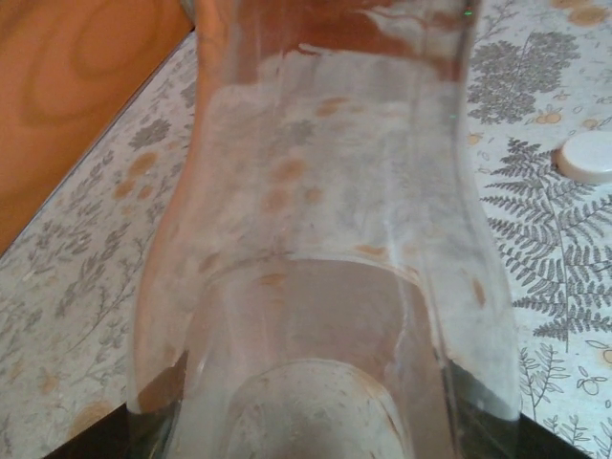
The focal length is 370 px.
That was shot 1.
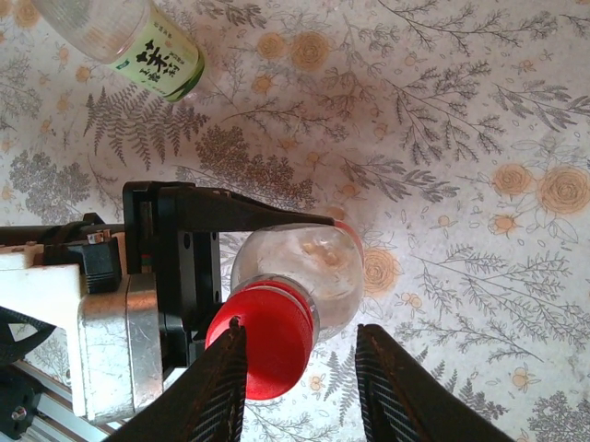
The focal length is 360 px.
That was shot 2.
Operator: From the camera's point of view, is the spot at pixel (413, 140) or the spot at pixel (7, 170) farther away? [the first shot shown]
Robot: The spot at pixel (7, 170).
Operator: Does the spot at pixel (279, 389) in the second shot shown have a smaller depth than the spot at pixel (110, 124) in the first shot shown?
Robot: Yes.
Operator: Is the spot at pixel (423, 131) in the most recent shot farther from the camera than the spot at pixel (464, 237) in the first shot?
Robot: Yes.
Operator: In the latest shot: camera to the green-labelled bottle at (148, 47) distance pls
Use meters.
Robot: ~0.271 m.
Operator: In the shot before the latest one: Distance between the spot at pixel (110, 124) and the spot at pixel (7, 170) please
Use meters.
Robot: ~0.149 m.
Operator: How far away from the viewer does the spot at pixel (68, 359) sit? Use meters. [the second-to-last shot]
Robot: ~0.299 m.
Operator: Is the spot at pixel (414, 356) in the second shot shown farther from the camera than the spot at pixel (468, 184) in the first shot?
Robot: Yes.
